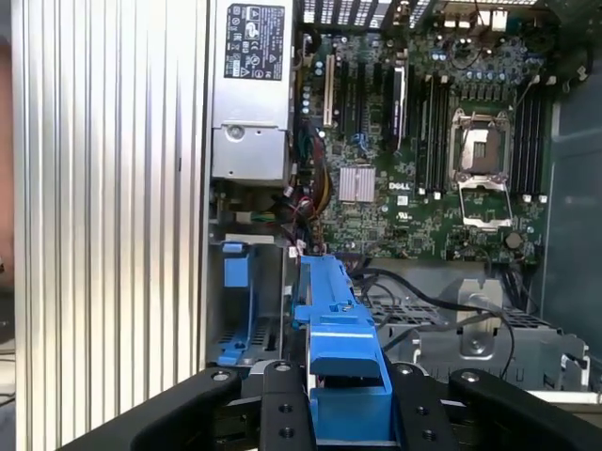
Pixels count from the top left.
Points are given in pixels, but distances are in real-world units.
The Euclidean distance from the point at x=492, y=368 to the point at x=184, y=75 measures 21 in.
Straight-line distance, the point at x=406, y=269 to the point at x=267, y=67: 12 in.
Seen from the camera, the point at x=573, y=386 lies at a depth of 14 in.
